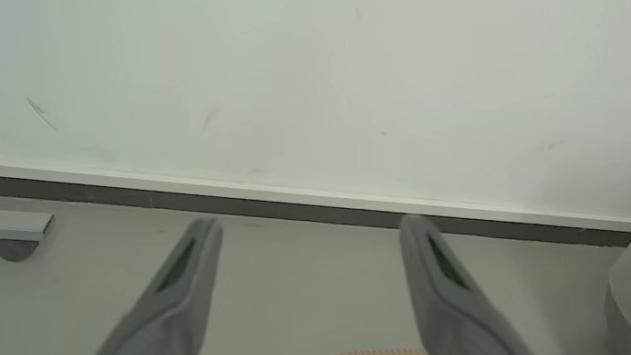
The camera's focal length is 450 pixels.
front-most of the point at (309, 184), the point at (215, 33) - The point at (215, 33)
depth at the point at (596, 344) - 70 cm
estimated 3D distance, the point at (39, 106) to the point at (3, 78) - 6 cm
